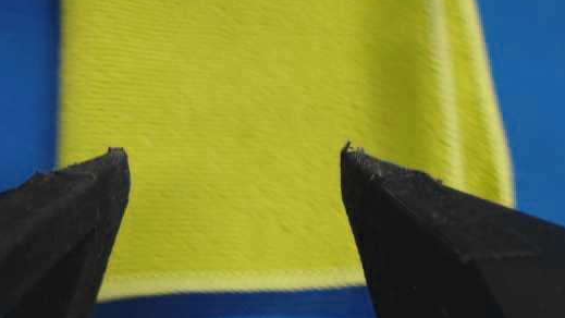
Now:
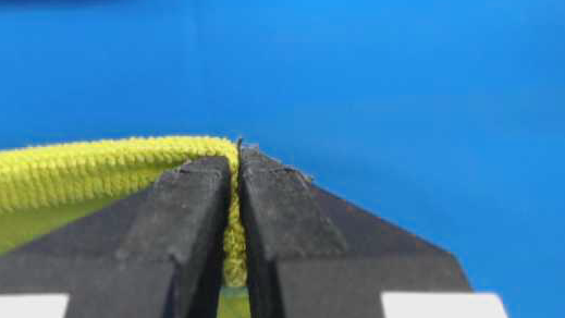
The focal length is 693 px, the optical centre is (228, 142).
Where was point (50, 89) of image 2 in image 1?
out of view
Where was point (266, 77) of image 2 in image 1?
out of view
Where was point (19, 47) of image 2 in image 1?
out of view
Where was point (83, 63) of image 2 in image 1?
out of view
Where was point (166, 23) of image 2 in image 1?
out of view
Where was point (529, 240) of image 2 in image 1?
out of view
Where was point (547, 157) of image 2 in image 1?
out of view
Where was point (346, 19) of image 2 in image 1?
out of view
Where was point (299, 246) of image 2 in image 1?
on the gripper
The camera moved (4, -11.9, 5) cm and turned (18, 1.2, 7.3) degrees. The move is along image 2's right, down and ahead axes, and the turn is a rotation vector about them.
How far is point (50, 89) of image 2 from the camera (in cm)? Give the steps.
Match in image 1: out of view, so can't triangulate
Estimated depth ≈ 33.2 cm
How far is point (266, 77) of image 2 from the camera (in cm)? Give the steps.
Match in image 1: out of view, so can't triangulate
Estimated depth ≈ 33.3 cm
